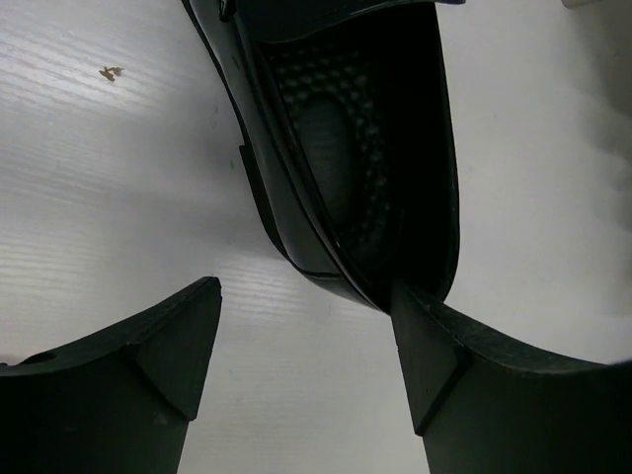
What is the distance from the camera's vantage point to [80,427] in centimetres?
6.6

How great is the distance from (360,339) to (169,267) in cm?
14.2

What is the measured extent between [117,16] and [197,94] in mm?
46

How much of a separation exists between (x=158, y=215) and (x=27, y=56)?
88 mm

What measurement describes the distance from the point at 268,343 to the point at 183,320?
0.472 ft

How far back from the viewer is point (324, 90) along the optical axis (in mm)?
186

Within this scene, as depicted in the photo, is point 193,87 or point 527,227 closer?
point 193,87

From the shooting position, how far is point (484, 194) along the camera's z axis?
28.4cm

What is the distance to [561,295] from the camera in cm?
35.1

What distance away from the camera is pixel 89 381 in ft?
0.224

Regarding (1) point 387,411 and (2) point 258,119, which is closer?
(2) point 258,119

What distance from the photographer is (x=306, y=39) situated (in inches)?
6.92

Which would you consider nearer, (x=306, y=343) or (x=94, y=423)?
(x=94, y=423)

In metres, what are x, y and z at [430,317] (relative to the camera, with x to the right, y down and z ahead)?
(0.029, 0.020, 0.101)

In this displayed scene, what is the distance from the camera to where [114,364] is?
76 mm

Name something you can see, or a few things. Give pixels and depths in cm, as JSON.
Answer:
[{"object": "black loafer", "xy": [365, 148], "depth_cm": 19.7}]

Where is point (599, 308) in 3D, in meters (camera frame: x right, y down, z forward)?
(0.279, 0.066, 0.380)

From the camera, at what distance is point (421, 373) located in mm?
110
